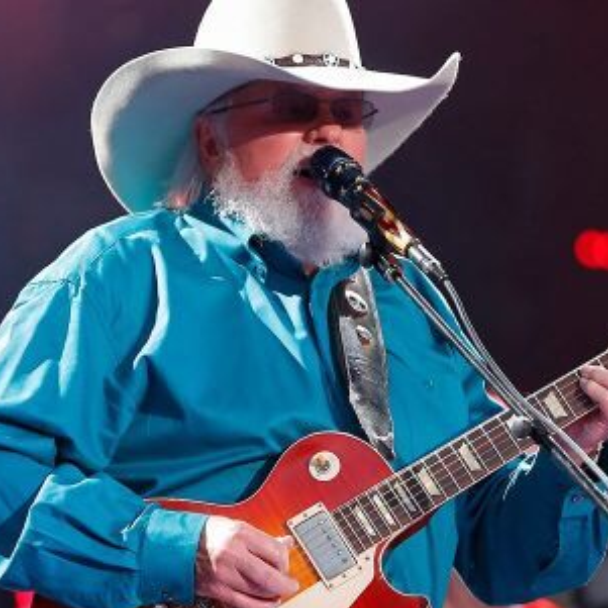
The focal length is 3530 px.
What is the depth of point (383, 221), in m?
5.449
